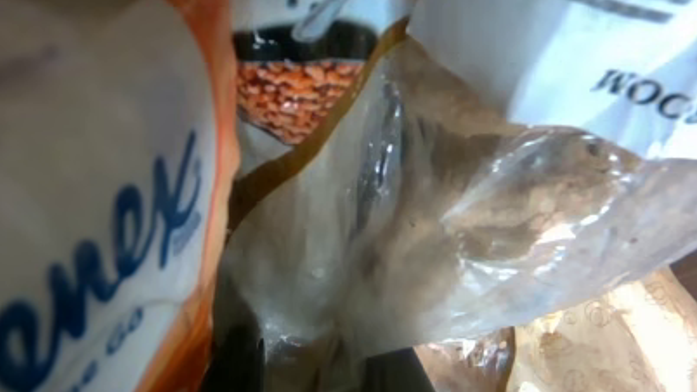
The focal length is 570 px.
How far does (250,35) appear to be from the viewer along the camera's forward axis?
0.07 metres

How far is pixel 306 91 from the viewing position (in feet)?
0.24

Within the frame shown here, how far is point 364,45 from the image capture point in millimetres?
70

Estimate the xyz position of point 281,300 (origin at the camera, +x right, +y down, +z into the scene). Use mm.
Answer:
(-10, 16, 85)

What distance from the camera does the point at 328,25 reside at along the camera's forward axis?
68mm

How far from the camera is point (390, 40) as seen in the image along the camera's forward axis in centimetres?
6.9

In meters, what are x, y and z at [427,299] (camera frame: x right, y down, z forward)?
(0.011, 0.014, 0.080)

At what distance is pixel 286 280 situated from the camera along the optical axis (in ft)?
0.28

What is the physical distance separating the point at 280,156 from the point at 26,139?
37 millimetres

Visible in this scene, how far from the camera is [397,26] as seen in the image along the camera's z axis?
6.8cm

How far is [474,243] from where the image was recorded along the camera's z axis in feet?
0.26

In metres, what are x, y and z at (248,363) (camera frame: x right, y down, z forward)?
(-0.014, 0.023, 0.077)

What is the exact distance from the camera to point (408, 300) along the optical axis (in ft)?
0.26
